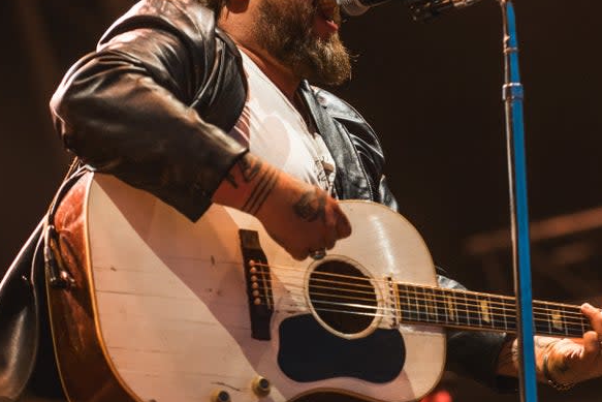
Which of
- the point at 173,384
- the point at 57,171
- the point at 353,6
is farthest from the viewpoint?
the point at 57,171

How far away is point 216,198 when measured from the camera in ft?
9.19

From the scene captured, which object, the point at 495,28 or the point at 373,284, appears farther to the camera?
the point at 495,28

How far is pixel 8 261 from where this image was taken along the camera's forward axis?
820cm

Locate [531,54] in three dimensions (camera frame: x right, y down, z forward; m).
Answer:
(1.46, -0.93, 8.70)

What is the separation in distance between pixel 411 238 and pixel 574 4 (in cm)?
542

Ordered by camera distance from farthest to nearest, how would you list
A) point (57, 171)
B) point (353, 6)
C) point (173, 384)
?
1. point (57, 171)
2. point (353, 6)
3. point (173, 384)

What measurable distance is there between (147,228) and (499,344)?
3.29 ft

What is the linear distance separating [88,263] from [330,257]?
0.65m

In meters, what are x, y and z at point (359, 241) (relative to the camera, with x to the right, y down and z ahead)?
(0.14, 0.09, 3.16)

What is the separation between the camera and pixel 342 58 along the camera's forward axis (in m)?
3.42

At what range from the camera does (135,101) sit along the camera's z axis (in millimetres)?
2712

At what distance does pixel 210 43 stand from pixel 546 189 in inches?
260

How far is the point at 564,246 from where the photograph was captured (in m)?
9.37

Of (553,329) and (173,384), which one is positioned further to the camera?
(553,329)

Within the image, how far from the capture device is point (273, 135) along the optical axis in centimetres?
317

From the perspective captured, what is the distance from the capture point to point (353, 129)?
356 cm

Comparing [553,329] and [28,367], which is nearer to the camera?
[28,367]

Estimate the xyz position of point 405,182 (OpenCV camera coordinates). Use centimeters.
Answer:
(71, -13, 936)

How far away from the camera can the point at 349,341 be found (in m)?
2.99

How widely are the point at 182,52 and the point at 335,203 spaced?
1.54ft

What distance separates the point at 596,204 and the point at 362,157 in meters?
6.07

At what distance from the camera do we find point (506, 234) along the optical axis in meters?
9.22
